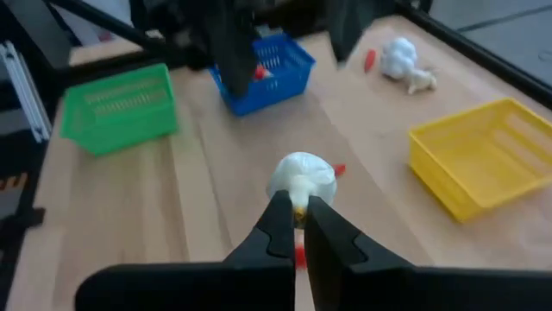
Prompt: When you look at this picture and think about how far things are from the camera, which would you say is nearer, the spot at (173, 143) or the spot at (227, 231)?
Response: spot at (227, 231)

Prompt: How far is the spot at (227, 231) to the small whitish bulb seen at (301, 178)? I need it in inches. Digits only.
Response: 8.9

Prompt: Estimate depth: the small whitish bulb seen at (301, 178). I need it in inches. Digits only.
Response: 4.4

Prompt: Check whether the spot at (335, 141) lies at a greater depth than the spot at (310, 50). Write 1 for yes and 0 for no.
Response: 0

Prompt: Straight-line distance, the spot at (335, 141) to the spot at (394, 216)? I need it in inches. Digits only.
Response: 5.1

Prompt: What's the distance to the spot at (440, 150) from the camera position? I need it in inches. Digits only.
Response: 14.2

Prompt: Distance from camera: which is greater, the spot at (394, 216) or the spot at (264, 220)?
Response: spot at (394, 216)

Prompt: Taking depth into account, what's the distance between the spot at (173, 143) and the spot at (264, 220)? I need it in inches. Digits only.
Response: 14.4

